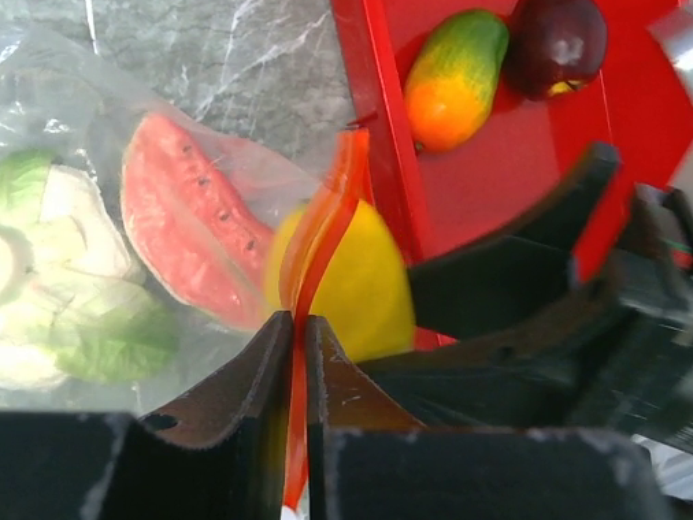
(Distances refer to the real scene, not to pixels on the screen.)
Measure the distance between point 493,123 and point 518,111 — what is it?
28 mm

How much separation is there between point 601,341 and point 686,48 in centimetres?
7.5

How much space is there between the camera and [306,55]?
38.2 centimetres

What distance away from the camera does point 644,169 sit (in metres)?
0.463

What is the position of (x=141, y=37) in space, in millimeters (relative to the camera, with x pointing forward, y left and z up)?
(335, 131, 142)

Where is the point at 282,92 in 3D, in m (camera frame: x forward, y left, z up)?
(0.376, 0.045, 0.118)

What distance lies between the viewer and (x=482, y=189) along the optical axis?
0.444 meters

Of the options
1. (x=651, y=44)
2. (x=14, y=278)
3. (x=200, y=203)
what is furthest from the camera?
(x=651, y=44)

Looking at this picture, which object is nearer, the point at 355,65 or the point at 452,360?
the point at 452,360

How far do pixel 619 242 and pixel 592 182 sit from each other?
1.38 inches

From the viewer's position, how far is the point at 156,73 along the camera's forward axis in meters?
0.340

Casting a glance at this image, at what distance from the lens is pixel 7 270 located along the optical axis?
241 mm

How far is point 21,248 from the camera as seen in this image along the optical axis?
0.808 ft

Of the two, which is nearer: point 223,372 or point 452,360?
point 223,372

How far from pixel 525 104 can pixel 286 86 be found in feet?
0.688

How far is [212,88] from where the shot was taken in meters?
0.355

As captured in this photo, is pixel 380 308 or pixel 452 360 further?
pixel 380 308

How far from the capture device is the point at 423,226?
337 mm

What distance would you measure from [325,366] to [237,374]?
17 millimetres

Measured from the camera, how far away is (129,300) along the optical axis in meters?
0.264

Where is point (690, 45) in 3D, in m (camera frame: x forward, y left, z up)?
(0.133, -0.083, 0.052)

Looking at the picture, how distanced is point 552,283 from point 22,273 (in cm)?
23.8

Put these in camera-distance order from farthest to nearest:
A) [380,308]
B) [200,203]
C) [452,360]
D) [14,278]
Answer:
[200,203], [14,278], [380,308], [452,360]
